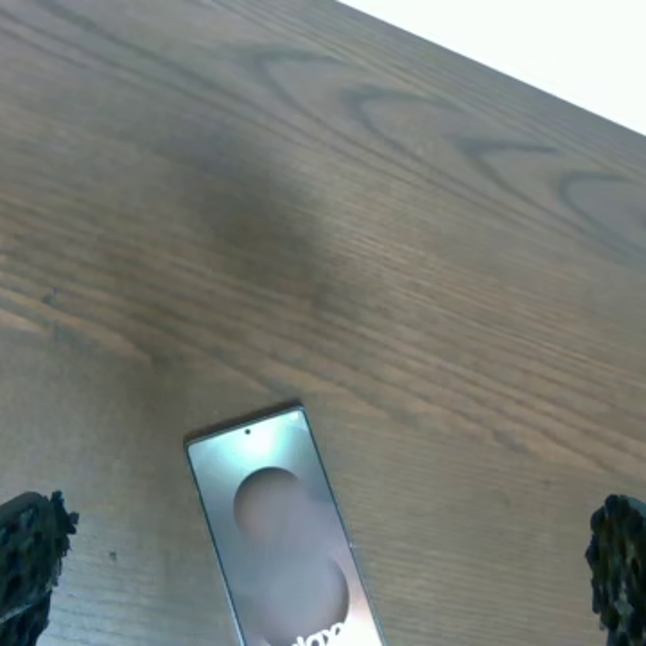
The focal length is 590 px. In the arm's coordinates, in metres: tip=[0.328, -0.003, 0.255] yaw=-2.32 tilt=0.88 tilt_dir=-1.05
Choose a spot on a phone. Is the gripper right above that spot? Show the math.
Phone: at (296, 593)
Where the gripper would land: (168, 542)
Gap right in the image ≈ 0.075 m
Gap up in the image ≈ -0.026 m
Image right, in the arm's axes = (cos(yaw), sin(yaw)) = (cos(-2.32), sin(-2.32)) = (-0.681, -0.732)
Image up, in the arm's axes = (-sin(yaw), cos(yaw)) = (0.732, -0.681)
Move = gap right · image right + gap up · image up = 0.075 · (-0.681, -0.732) + (-0.026) · (0.732, -0.681) = (-0.070, -0.037) m
Target = tip + move = (0.328, -0.003) + (-0.070, -0.037) = (0.258, -0.040) m
Length of the move = √((-0.070)² + (-0.037)²) = 0.079 m
Lined up (within 0.02 m)? 0.079 ≥ 0.02, so no
